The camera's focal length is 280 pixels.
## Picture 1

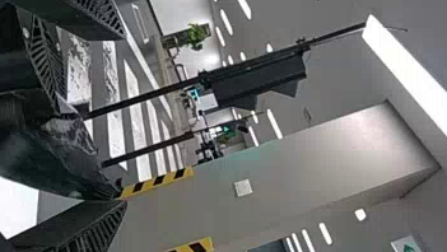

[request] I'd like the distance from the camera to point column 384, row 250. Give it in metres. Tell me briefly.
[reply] Estimated at 3.62m.
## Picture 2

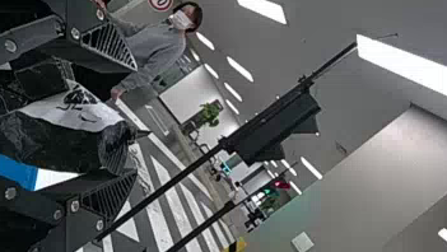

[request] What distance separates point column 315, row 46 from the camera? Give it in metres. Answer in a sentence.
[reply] I'd estimate 3.48m.
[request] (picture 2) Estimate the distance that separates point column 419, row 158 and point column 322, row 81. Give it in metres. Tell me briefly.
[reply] Approximately 1.90m.
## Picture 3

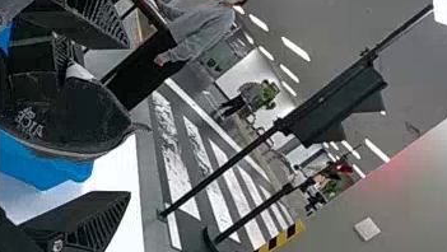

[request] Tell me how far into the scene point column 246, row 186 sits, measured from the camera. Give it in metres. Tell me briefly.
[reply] Approximately 5.13m.
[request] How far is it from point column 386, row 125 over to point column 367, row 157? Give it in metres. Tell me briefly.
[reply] About 2.55m.
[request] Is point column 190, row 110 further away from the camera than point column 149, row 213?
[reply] Yes.
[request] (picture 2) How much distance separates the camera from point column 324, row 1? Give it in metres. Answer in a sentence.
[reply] That's 2.75m.
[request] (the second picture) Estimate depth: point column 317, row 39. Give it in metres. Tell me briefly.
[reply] About 3.31m.
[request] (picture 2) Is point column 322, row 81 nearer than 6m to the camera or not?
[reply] Yes.
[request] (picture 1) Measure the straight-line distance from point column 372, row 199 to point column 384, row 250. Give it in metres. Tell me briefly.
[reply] 1.68m or so.
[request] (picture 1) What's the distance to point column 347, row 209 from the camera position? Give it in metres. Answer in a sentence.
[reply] Its depth is about 2.54m.
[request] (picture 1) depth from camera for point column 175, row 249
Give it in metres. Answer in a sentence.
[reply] Its depth is about 2.15m.
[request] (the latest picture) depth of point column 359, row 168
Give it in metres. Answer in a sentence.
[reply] The depth is 8.04m.
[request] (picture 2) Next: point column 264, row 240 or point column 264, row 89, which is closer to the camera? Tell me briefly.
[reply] Looks like point column 264, row 240.
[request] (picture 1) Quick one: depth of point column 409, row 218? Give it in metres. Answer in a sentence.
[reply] I'd estimate 2.81m.
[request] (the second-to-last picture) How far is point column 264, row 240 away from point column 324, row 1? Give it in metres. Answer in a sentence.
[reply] I get 2.35m.
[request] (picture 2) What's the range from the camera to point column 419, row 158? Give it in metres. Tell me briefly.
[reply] 2.12m from the camera.
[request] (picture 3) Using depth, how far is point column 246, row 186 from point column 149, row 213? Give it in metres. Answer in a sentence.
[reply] I'd say 3.24m.
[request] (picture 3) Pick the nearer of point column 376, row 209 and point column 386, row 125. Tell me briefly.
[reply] Looks like point column 376, row 209.
